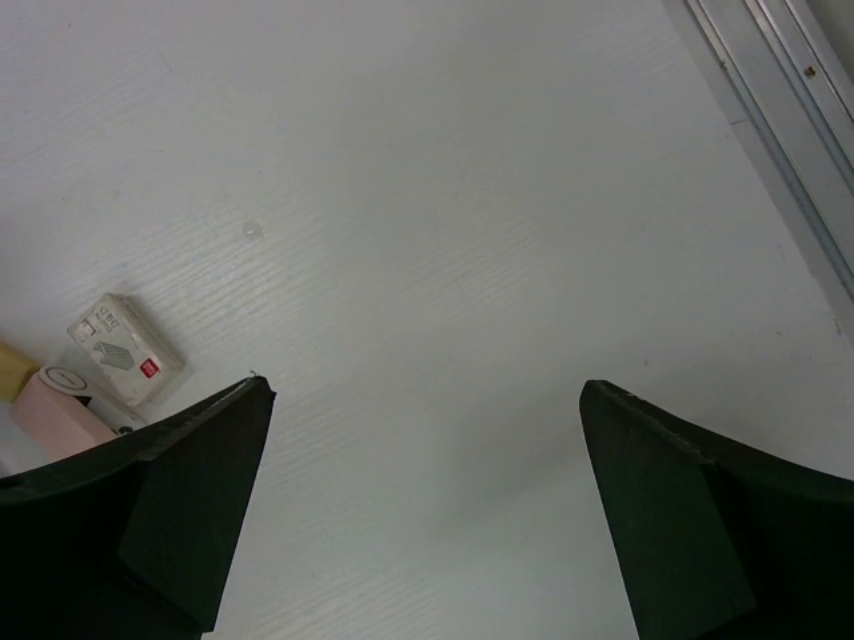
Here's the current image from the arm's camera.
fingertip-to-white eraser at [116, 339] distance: 20.0 cm
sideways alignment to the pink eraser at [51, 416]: 18.1 cm left
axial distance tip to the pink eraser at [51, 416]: 4.6 cm
